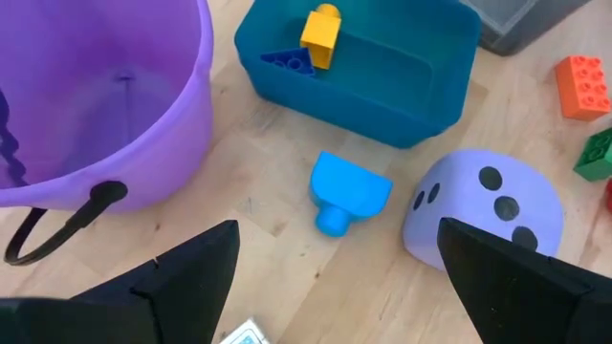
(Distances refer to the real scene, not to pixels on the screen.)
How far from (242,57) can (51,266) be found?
0.729 ft

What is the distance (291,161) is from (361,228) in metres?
0.086

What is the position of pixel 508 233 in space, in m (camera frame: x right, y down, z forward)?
(0.127, 0.037, 0.195)

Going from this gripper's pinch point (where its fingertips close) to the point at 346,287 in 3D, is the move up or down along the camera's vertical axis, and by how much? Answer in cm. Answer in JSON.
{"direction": "down", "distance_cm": 7.2}

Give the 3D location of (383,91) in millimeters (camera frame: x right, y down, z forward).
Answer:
(76, -85, 311)

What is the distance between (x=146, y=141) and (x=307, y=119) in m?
0.174

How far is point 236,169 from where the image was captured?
0.906ft

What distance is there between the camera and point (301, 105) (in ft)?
0.929

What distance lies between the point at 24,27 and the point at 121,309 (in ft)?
0.894

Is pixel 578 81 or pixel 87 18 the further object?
pixel 578 81

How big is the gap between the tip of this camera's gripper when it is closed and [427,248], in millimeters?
137

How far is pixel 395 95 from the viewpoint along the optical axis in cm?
31.1

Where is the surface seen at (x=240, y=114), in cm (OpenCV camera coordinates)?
(-6.4, -5.8, 29.3)

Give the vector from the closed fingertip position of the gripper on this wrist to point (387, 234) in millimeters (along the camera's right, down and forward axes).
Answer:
(59, 32, 159)

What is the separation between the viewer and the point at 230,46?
0.315 m

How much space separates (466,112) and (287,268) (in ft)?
0.765

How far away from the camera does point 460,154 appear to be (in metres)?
0.222

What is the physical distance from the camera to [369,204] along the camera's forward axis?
0.244 metres

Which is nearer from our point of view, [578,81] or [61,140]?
[61,140]

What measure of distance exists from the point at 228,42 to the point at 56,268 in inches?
9.88

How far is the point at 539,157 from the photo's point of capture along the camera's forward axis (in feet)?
0.992

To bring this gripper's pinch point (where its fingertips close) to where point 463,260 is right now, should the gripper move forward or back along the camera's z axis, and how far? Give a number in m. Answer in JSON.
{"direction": "back", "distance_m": 0.019}

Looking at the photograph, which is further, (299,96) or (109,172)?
(299,96)

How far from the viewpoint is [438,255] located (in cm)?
21.9

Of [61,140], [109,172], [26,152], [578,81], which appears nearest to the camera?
[109,172]

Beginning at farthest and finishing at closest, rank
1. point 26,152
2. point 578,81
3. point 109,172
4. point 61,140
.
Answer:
point 578,81 > point 61,140 > point 26,152 > point 109,172

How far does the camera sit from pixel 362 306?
0.249 metres
